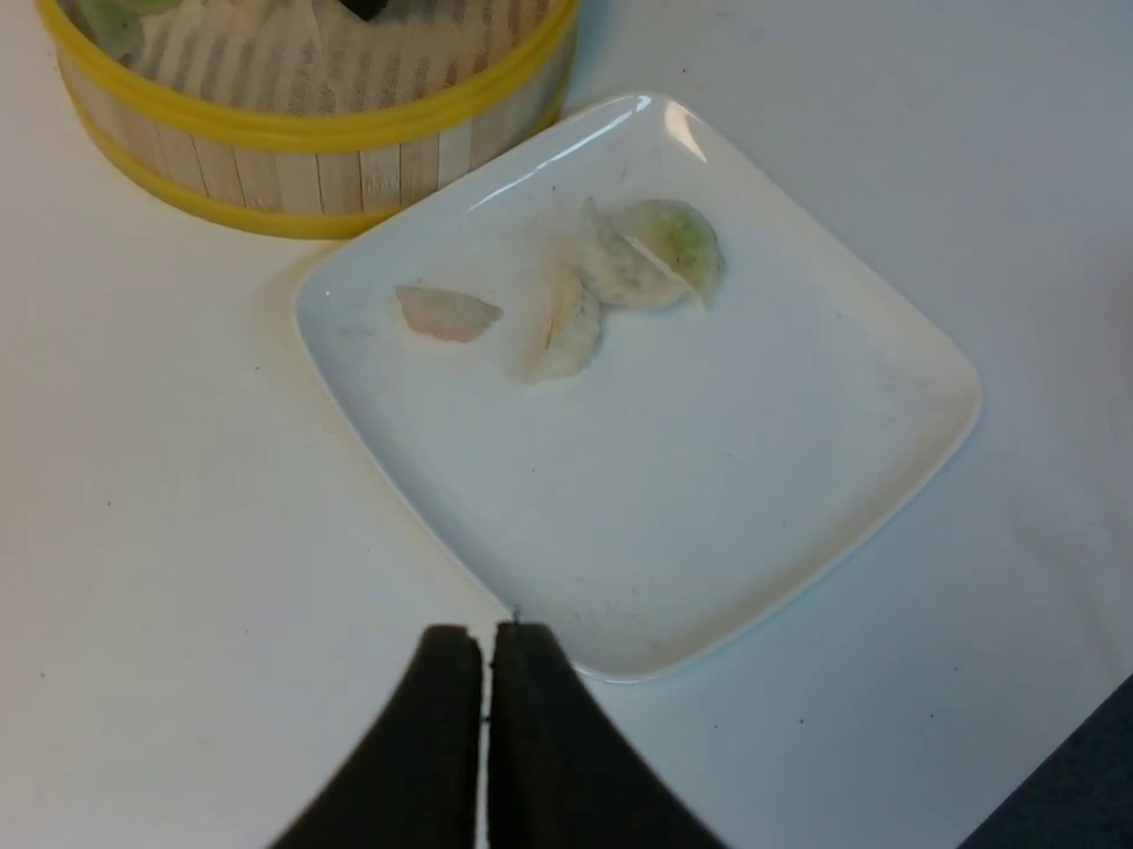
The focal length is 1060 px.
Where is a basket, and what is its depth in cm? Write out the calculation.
Position in the image: (280, 175)
Edges: (80, 119), (554, 119)
Size in pixels = 554 - 80 = 474 px
True size ≈ 22.8 cm
Depth = focal length × true size / size in pixels = 1060 × 22.8 / 474 = 51.0 cm
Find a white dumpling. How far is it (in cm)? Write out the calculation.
Position in the image: (632, 281)
Edges: (578, 234), (662, 307)
Size in pixels = √((662 - 578)² + (307 - 234)²) = 111 px
True size ≈ 5.4 cm
Depth = focal length × true size / size in pixels = 1060 × 5.4 / 111 = 51.6 cm
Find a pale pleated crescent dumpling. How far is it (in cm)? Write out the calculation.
Position in the image: (447, 316)
Edges: (402, 308), (493, 323)
Size in pixels = √((493 - 402)² + (323 - 308)²) = 92 px
True size ≈ 4.2 cm
Depth = focal length × true size / size in pixels = 1060 × 4.2 / 92 = 48.4 cm
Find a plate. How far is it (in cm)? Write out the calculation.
Position in the image: (647, 493)
Edges: (465, 177), (816, 580)
Size in pixels = √((816 - 465)² + (580 - 177)²) = 534 px
True size ≈ 24.1 cm
Depth = focal length × true size / size in pixels = 1060 × 24.1 / 534 = 47.8 cm
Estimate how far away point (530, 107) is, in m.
0.511
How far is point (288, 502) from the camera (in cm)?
44.2
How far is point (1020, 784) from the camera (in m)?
0.404
